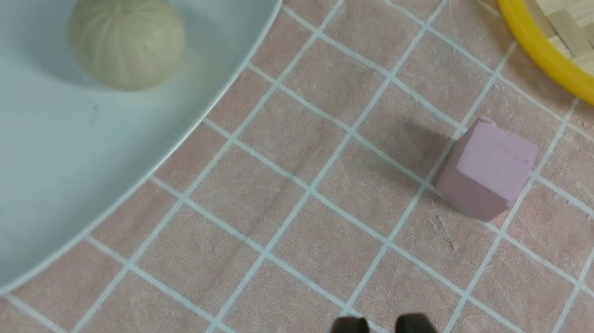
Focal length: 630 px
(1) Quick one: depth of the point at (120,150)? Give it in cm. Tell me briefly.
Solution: The range from the camera to the point at (120,150) is 31.5 centimeters.
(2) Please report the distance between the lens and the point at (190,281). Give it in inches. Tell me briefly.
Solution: Along the camera's viewing axis, the point at (190,281) is 11.8 inches out.
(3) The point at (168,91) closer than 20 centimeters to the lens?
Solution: No
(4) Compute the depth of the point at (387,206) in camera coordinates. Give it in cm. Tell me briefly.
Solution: The depth of the point at (387,206) is 32.4 centimeters.
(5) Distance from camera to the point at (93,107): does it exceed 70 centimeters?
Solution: No
